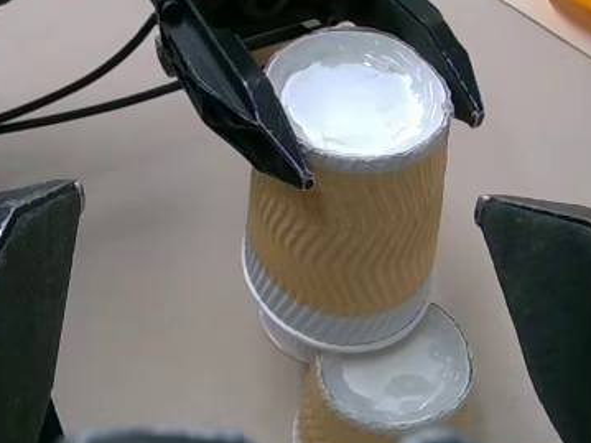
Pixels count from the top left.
camera to the surface at [565, 348] distance pls
No need to be exact.
Answer: About 0.08 meters from the camera.
What is the depth value of the surface at [358, 399]? No need to be exact.
Answer: Close to 0.22 meters.
Depth estimate for the surface at [414, 233], please. No need to be exact.
Answer: Estimated at 0.20 meters.
Would you say the surface at [344, 51] is behind the surface at [354, 379], depth-wise, from the camera's view?
Answer: Nope
